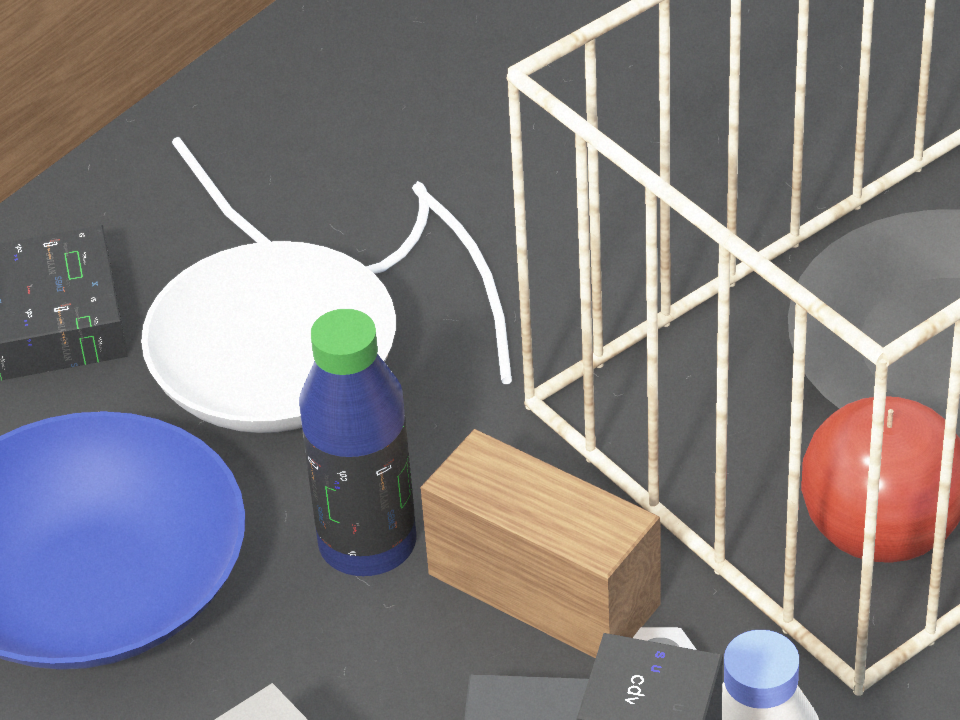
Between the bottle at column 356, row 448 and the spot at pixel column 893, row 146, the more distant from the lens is the spot at pixel column 893, row 146.
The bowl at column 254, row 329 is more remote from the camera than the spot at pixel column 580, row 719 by 0.44 m.
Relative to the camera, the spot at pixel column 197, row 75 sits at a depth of 1.67 m.
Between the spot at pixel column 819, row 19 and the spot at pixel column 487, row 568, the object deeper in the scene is the spot at pixel column 819, row 19.
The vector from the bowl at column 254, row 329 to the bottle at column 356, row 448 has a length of 0.20 m.
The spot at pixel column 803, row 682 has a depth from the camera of 1.34 m.
